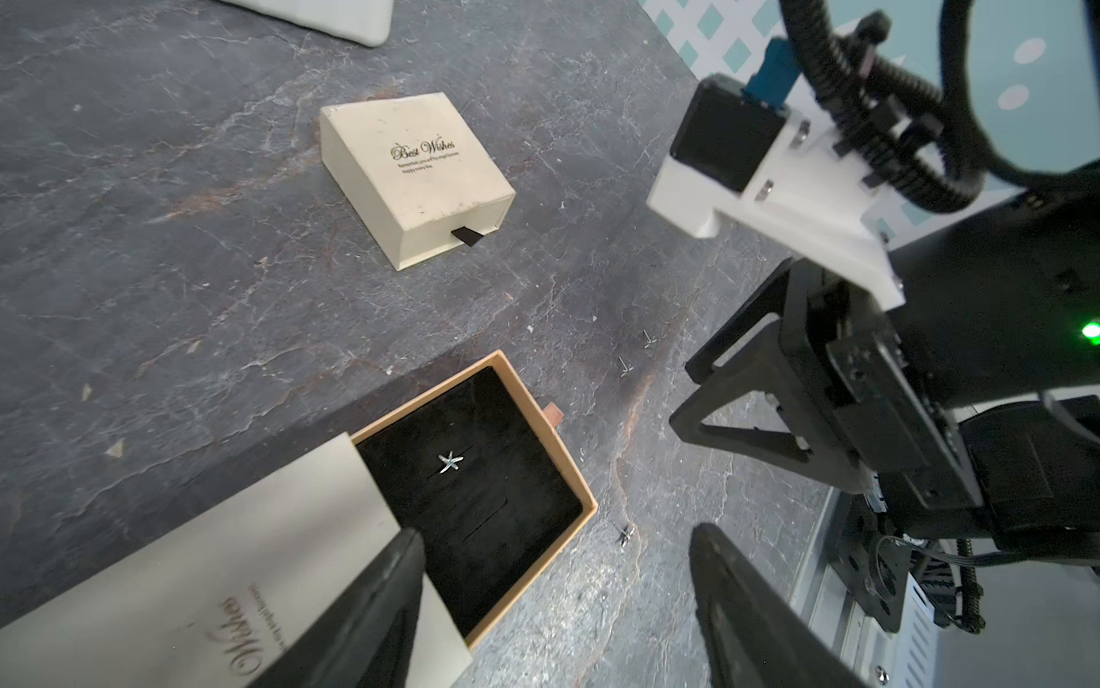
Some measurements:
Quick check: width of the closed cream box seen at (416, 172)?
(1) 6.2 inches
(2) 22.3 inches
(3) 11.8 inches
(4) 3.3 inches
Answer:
(4)
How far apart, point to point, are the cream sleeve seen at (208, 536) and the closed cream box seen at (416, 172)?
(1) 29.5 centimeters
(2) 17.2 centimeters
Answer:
(2)
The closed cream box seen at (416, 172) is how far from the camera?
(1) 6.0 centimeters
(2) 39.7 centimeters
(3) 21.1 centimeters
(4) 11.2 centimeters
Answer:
(3)
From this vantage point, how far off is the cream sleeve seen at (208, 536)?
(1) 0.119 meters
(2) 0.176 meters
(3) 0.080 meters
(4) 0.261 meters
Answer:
(1)
